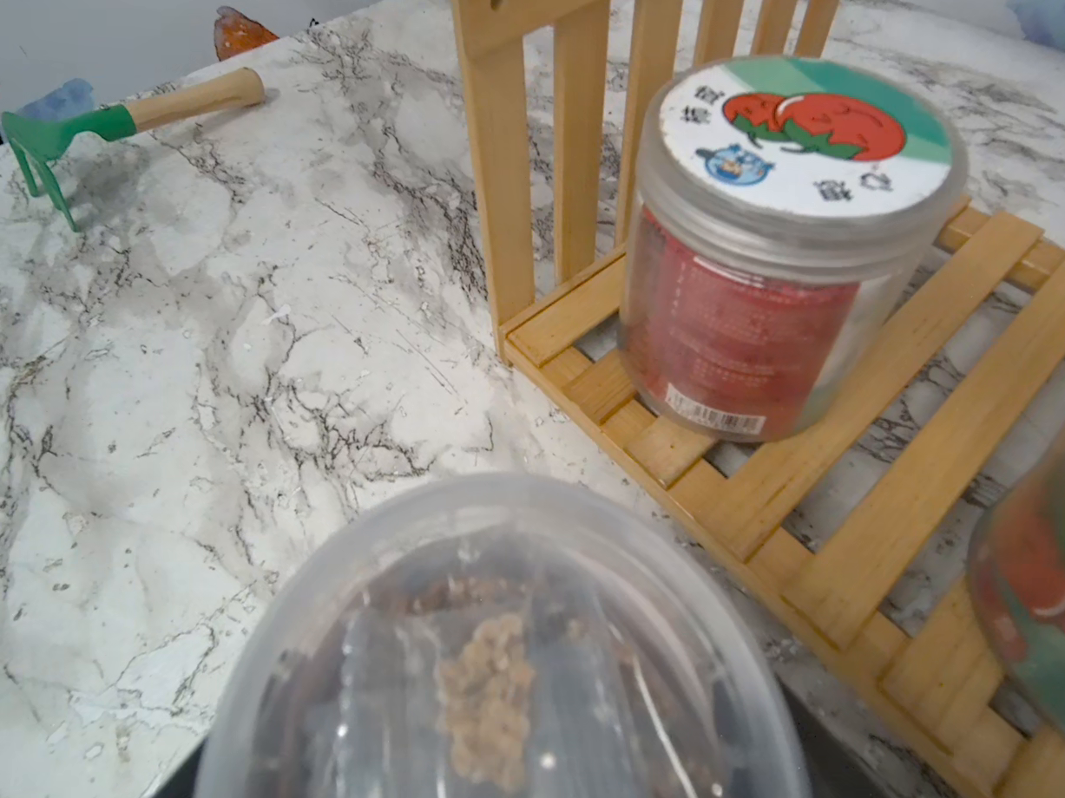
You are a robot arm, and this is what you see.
<question>What would you say the width of the big tomato-lidded jar @ (804, 169) is? Tell me briefly.</question>
<answer>The big tomato-lidded jar @ (804, 169): about 78 mm.</answer>
<question>Which is farther from the spot the photo was taken from, the small rake @ (40, 140) or the big tomato-lidded jar @ (804, 169)? Tell me briefly.</question>
<answer>The small rake, it's more distant.</answer>
